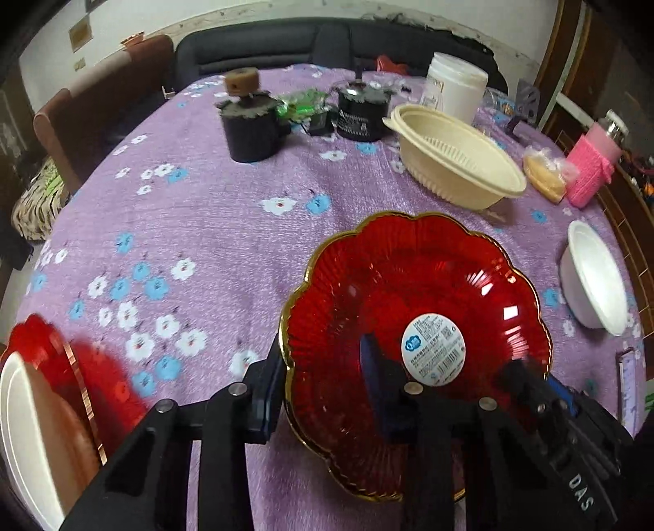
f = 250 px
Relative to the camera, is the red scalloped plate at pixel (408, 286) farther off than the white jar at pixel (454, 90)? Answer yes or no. no
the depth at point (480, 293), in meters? 0.149 meters
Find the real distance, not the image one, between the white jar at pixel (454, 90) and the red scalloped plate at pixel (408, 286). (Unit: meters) 0.284 meters
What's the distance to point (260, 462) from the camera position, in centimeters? 11.1 centimeters
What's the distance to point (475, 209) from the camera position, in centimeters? 19.8 centimeters
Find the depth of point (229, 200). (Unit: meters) 0.203 meters
